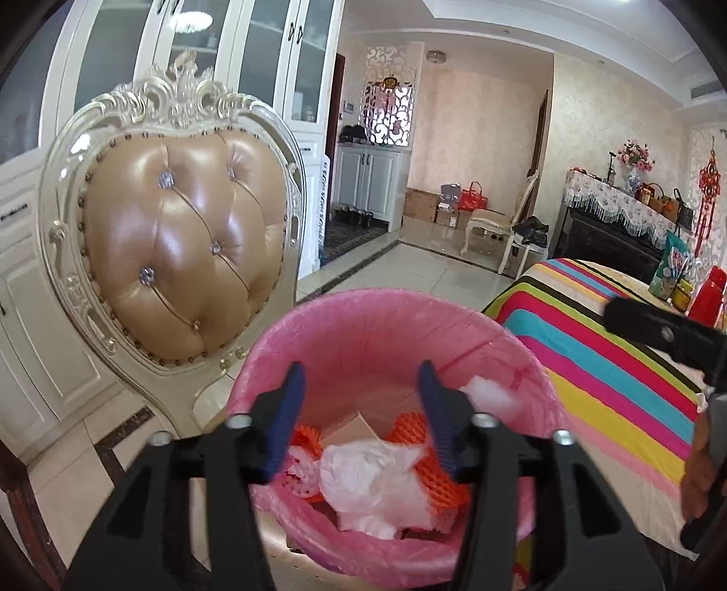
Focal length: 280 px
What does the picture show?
It shows a gripper above a pink-lined bin of rubbish in a home, between an ornate chair and a table with a striped cloth.
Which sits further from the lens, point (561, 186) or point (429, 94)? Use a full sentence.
Between point (429, 94) and point (561, 186), the greater distance from the camera belongs to point (429, 94).
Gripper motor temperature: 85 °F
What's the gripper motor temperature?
85 °F
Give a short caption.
Gripper over a pink-lined trash bin
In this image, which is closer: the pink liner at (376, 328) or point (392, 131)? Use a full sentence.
Checking the pink liner at (376, 328) against point (392, 131), the one with less depth is the pink liner at (376, 328).
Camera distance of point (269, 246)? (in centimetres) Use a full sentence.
Relative to the camera, point (269, 246) sits at a depth of 52 cm.
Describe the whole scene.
A gripper with dark fingers is over a pink-lined bin holding crumpled white tissue and some orange netting. On the left is an ornate silver-framed chair with a tufted tan back, in front of white cabinets with glass doors. On the right is a table with a colourful striped cloth, and a tiled floor leads to an entrance area in the background.
